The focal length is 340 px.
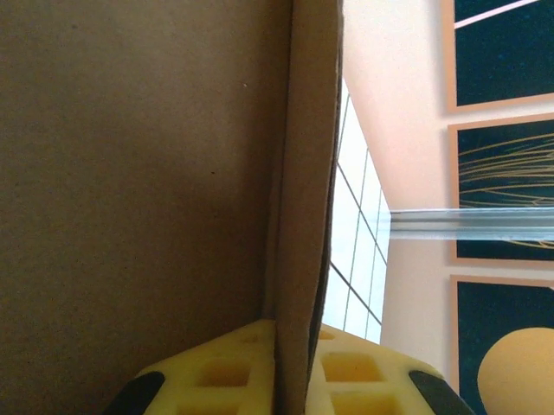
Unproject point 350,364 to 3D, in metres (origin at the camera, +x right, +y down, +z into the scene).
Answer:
(0.015, 0.032, 0.070)

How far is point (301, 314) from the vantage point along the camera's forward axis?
0.07 m

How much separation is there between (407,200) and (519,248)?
19.7cm

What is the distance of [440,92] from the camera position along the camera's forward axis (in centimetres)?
38.9

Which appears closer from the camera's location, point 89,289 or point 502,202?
point 89,289

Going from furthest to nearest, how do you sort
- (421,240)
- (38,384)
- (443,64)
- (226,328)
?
1. (421,240)
2. (443,64)
3. (226,328)
4. (38,384)

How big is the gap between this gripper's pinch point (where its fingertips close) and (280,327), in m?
0.02

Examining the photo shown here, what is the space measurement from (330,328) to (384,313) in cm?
56.7

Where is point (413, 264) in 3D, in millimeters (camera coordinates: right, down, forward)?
(249, 98, 622)

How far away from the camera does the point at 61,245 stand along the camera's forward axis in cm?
8.0

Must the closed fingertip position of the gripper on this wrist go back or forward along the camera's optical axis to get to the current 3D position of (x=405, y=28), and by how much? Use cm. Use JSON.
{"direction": "forward", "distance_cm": 23.7}

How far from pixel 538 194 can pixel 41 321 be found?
0.64 metres

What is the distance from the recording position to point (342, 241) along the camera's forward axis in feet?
1.20

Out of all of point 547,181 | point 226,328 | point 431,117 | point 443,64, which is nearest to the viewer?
point 226,328

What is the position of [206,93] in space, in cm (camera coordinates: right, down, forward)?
(-2.4, -4.0, 11.7)

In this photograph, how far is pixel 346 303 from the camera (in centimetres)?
37.7

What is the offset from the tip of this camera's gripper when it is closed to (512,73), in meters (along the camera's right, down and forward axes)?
(0.243, -0.177, 0.258)

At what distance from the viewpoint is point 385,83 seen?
15.44 inches

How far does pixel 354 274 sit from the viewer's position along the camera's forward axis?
1.323 ft

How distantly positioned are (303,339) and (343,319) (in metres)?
0.32

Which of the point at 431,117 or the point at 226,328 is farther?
the point at 431,117

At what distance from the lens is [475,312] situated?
1.799ft

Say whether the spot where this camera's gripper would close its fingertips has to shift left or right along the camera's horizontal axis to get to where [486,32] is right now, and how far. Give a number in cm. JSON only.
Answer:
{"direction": "right", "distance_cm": 19.6}

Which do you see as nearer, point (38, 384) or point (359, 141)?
point (38, 384)

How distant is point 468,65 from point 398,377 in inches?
15.23

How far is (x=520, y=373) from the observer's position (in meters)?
0.49
